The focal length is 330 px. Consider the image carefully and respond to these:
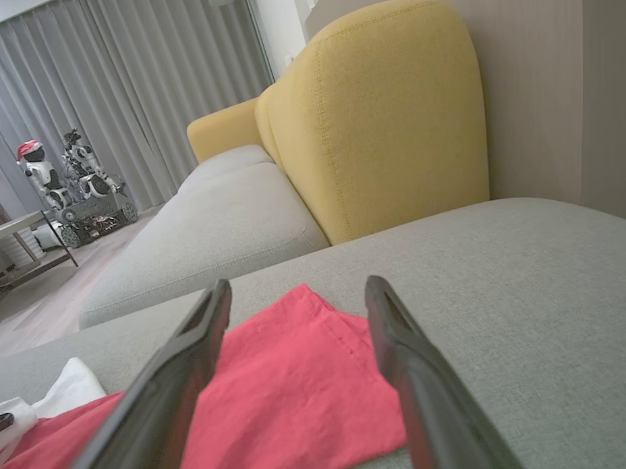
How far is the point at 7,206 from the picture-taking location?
3.188 meters

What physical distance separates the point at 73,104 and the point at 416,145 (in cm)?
386.5

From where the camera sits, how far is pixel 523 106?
21.43 inches

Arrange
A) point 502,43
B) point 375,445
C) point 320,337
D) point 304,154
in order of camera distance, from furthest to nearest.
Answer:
point 304,154 > point 502,43 > point 320,337 > point 375,445

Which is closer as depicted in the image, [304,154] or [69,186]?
[304,154]

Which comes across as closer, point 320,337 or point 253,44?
point 320,337

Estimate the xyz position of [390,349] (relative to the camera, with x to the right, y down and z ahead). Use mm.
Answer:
(19, 29, 82)

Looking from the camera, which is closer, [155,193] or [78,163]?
[78,163]

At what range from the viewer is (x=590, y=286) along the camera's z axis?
0.906 ft

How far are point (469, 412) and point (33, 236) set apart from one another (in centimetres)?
397.0

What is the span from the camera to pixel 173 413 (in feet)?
0.212

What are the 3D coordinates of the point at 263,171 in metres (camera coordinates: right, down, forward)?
(-0.204, -0.257, 1.378)

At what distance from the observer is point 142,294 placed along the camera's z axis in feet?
2.103

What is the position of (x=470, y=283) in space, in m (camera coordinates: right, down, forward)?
(0.147, 0.046, 0.315)

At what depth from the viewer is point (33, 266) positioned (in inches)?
105.94

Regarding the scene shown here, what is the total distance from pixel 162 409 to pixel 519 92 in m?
0.651

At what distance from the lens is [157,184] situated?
11.889 ft

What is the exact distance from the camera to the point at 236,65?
135.54 inches

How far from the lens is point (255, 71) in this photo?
137.54 inches

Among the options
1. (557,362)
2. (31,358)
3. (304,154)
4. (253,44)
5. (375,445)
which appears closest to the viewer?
(375,445)

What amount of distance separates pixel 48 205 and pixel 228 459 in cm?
421.9

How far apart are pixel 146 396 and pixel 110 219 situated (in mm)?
3546

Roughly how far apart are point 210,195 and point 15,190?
11.833 ft
